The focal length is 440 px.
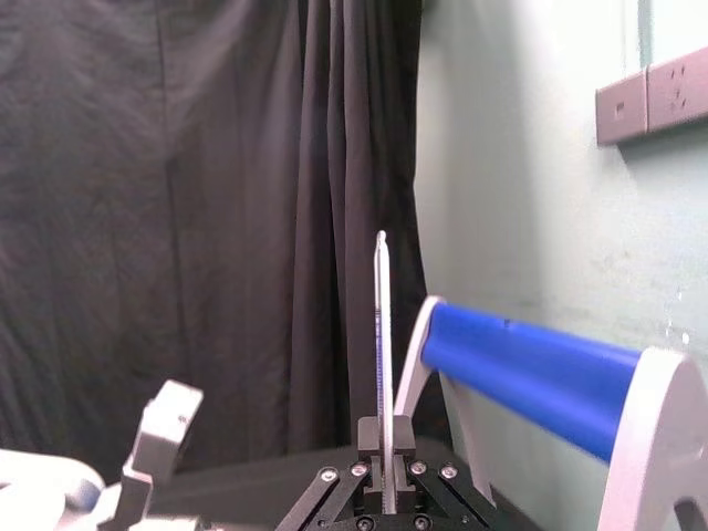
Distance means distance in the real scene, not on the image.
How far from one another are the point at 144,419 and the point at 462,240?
38.88 inches

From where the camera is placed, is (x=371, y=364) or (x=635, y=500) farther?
(x=371, y=364)

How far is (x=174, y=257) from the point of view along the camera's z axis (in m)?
1.166

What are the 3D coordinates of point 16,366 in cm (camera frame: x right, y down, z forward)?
(-93.8, 25.8, 118.1)

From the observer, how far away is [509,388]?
1.156 feet

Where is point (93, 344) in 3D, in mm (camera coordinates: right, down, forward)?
(-725, 198, 1182)

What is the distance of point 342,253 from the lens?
3.114 ft

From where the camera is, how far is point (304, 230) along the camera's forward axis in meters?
1.016

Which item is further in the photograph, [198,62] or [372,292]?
[198,62]

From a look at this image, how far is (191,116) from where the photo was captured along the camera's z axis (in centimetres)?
114.4

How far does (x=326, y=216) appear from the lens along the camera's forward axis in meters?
1.019

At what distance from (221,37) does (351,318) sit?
0.820m

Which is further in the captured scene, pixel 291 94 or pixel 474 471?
pixel 291 94

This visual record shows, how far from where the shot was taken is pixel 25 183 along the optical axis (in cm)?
116.5

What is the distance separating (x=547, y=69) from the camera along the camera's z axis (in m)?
0.816

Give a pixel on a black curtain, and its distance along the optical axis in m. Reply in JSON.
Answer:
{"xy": [167, 221], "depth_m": 1.161}

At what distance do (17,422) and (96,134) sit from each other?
0.816 metres

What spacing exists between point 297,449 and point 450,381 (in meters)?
0.637
